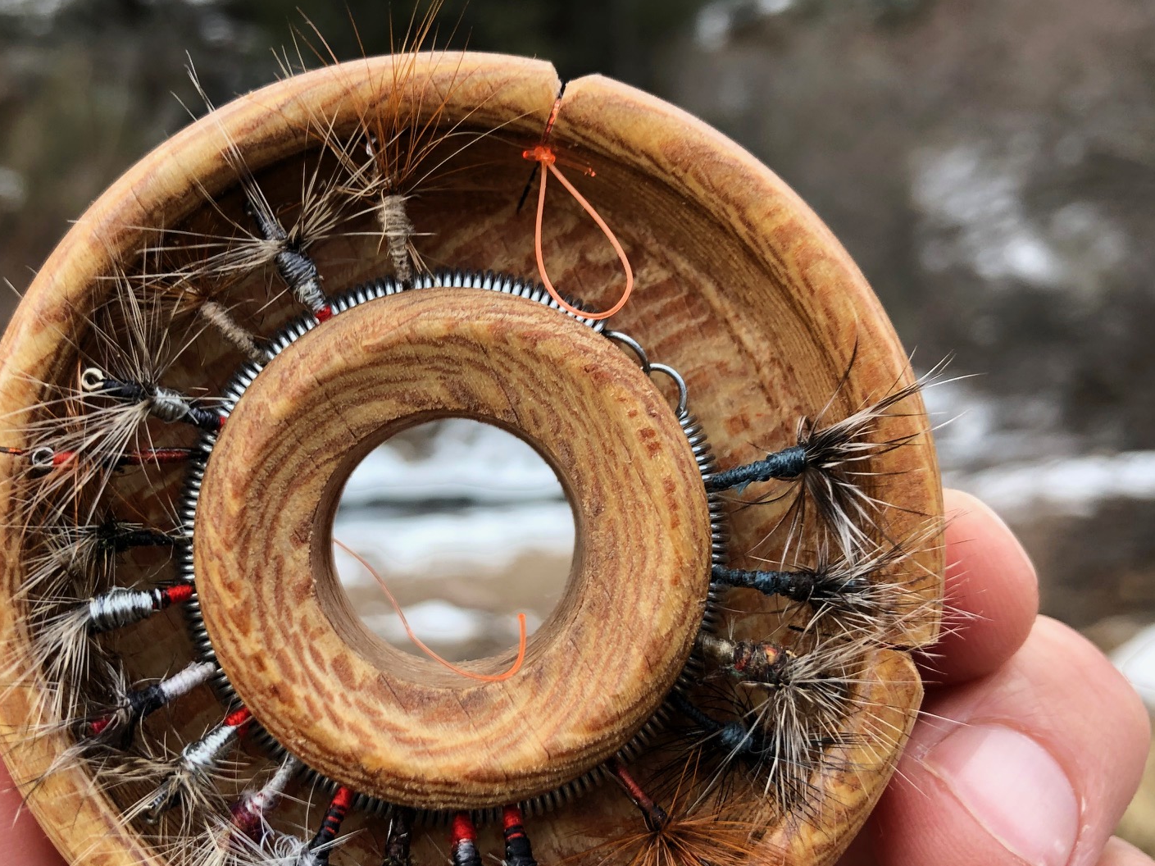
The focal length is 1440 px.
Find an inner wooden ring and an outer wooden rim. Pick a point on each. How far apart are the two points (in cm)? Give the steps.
Inner wooden ring: pixel (393, 686), depth ≈ 10.5 cm
Outer wooden rim: pixel (778, 353), depth ≈ 11.1 cm
Difference in the image plane ≈ 3.8 cm
Depth difference = 11.1 − 10.5 = 0.6 cm
Total distance = √(difference in the image plane² + depth difference²) = √(3.8² + 0.6²) = 3.8 cm
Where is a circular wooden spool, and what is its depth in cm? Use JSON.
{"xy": [513, 377], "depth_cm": 10.3}
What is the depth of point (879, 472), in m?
0.104
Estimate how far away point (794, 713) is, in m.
0.106
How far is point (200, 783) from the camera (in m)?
0.109
